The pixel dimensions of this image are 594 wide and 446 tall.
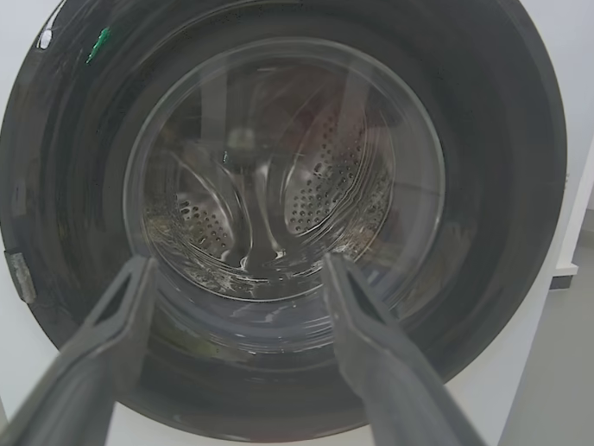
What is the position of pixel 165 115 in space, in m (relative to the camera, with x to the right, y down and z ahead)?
(-0.112, -0.092, 0.358)

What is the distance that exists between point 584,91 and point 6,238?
525 millimetres

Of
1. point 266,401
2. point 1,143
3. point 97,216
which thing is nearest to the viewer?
point 1,143

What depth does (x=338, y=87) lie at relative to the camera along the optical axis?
0.39 metres

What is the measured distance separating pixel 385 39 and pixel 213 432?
0.41 m

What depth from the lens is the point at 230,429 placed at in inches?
17.18

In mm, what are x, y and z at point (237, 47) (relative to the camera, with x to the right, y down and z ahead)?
(-48, -139, 342)

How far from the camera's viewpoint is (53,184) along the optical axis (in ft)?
1.07

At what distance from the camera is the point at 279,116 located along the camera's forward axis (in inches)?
15.68

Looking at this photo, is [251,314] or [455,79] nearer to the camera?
[455,79]

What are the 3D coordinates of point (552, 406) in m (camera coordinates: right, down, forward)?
(0.491, 0.354, 0.848)

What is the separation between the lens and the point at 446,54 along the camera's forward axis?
0.35 m

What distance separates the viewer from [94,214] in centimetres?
35.7

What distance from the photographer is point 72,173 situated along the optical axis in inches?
13.04

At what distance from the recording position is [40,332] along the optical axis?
386 millimetres

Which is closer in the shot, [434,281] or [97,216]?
[97,216]

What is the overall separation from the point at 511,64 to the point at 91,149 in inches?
13.41

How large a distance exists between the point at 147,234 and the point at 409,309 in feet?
0.91

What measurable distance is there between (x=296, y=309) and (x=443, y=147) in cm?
23.0

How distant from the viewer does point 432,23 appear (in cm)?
34.1

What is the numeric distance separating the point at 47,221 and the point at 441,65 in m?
0.34

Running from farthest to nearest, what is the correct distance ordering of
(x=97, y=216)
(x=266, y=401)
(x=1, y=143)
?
(x=266, y=401) → (x=97, y=216) → (x=1, y=143)
